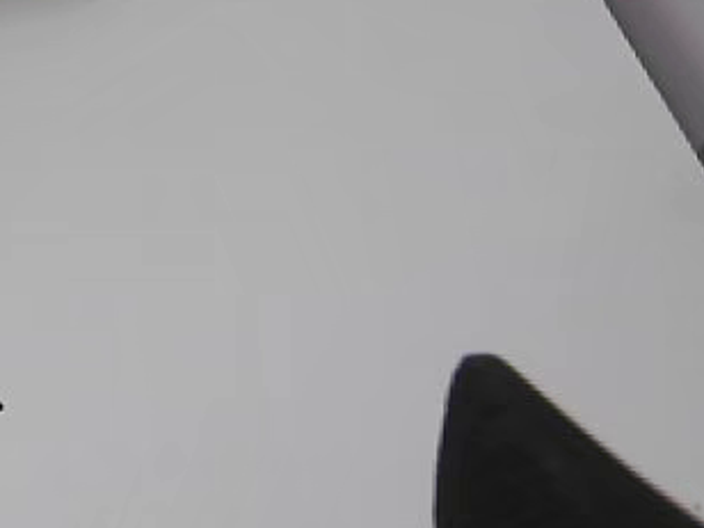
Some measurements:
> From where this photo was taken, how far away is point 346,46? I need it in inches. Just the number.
18.8
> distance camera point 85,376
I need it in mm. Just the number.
374
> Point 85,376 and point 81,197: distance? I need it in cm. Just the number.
7.7
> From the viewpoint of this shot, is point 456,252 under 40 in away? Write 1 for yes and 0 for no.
1
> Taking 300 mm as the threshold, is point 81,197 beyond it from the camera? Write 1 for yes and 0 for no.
1
